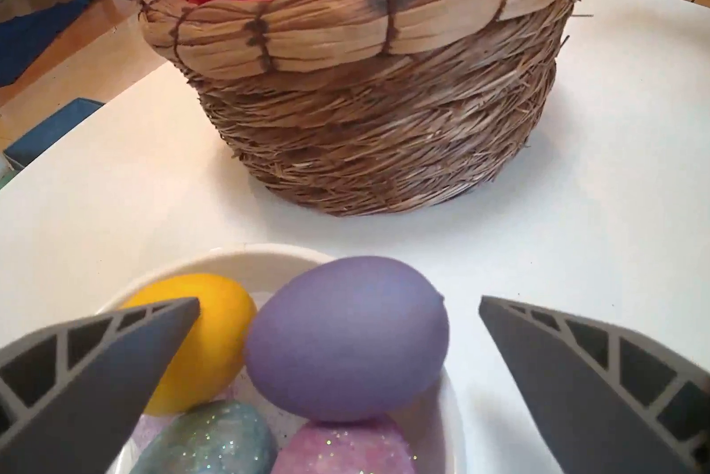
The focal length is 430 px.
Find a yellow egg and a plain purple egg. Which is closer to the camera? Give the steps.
Yellow egg: at (205, 364), depth ≈ 12.1 cm
Plain purple egg: at (347, 342), depth ≈ 9.6 cm
Comparison: 9.6 < 12.1
Closer to the camera: plain purple egg
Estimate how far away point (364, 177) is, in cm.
20.5
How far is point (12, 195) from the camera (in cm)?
30.2
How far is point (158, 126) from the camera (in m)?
0.337
